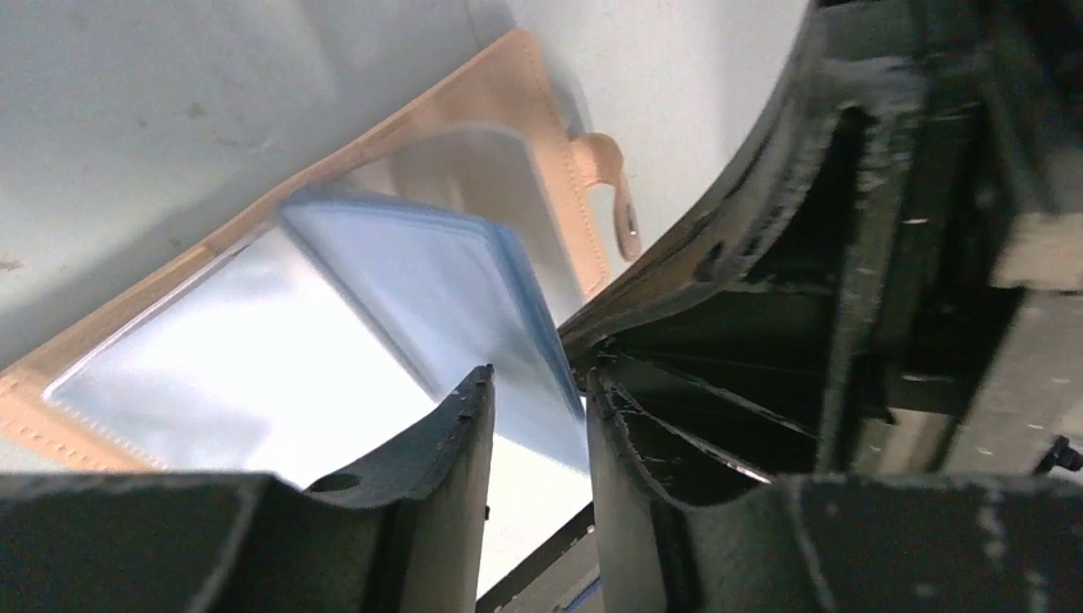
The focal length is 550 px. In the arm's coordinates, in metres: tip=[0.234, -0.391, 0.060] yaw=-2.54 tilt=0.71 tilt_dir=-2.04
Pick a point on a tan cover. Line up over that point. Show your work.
Tan cover: pixel (494, 92)
Spot straight below the gripper: (539, 377)
Offset right in the picture: about 0.019 m (as if seen from straight overhead; perspective puts the point's pixel left of the landing spot)
Offset up in the picture: about 0.065 m
Picture right, in the arm's axes = (cos(yaw), sin(yaw)) = (cos(-2.54), sin(-2.54)) = (-0.824, -0.566)
Picture up, in the arm's axes = (-sin(yaw), cos(yaw)) = (0.566, -0.824)
Move = offset right * picture right + offset up * picture up = 0.019 * (-0.824, -0.566) + 0.065 * (0.566, -0.824) = (0.021, -0.064) m
New position = tip + move = (0.234, -0.391) + (0.021, -0.064) = (0.255, -0.455) m
Length of the move = sqrt(0.021^2 + (-0.064)^2) = 0.067 m
Lined up to begin with (within 0.02 m)? 0.067 >= 0.02, so no
